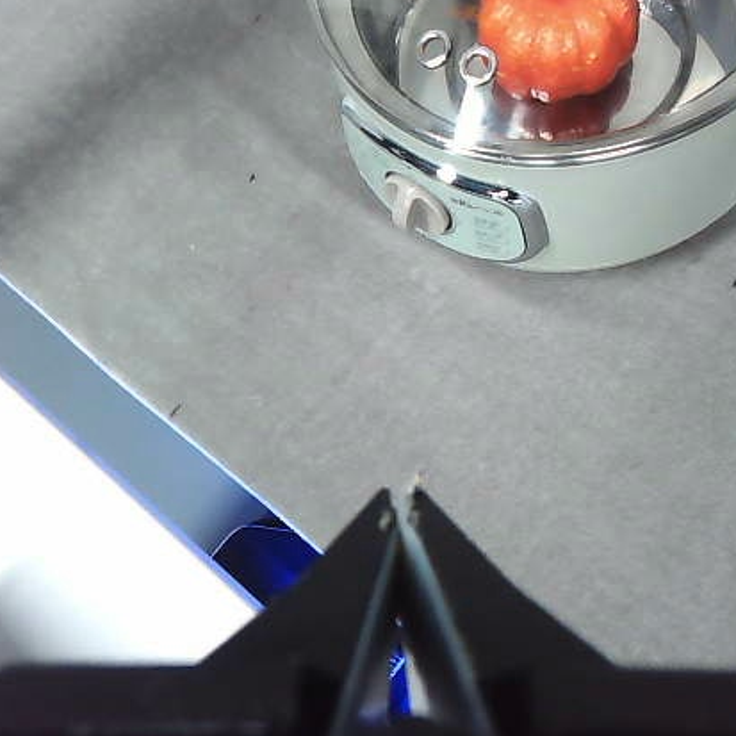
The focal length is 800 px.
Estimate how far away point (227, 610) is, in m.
0.436
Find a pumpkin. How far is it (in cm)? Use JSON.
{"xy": [560, 22], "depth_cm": 39.2}
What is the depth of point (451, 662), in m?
0.085
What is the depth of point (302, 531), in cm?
44.3
